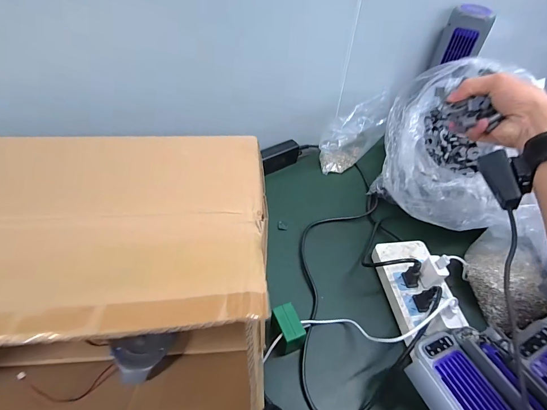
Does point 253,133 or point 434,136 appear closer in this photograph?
point 434,136

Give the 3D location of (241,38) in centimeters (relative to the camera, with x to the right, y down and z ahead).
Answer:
(-7.9, -41.8, 80.7)

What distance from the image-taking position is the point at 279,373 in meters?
0.45

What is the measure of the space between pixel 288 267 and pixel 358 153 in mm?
379

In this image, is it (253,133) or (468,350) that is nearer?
(468,350)

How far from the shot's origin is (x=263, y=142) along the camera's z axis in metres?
0.90

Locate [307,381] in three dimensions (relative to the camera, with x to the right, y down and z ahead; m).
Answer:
(0.048, 0.243, 0.437)

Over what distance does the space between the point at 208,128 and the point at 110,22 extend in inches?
11.51

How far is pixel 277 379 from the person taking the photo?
17.38 inches

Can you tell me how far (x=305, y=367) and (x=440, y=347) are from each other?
0.18 metres

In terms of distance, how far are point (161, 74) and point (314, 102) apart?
40.2 centimetres

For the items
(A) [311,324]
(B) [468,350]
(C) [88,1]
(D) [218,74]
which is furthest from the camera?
(D) [218,74]

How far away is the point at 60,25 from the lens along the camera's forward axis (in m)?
0.54

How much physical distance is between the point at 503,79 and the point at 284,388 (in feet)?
1.58

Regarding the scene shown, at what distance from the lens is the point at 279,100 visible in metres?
0.88

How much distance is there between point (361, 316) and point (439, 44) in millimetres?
631

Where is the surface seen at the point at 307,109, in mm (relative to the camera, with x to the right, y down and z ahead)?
(97, -267, 892)

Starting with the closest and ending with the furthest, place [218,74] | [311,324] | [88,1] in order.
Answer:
[311,324], [88,1], [218,74]

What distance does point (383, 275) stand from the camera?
536 millimetres

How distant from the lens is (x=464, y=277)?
1.780ft

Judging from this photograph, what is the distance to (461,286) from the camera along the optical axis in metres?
0.54

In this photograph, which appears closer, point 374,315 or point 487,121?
point 487,121

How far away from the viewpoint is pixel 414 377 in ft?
1.18
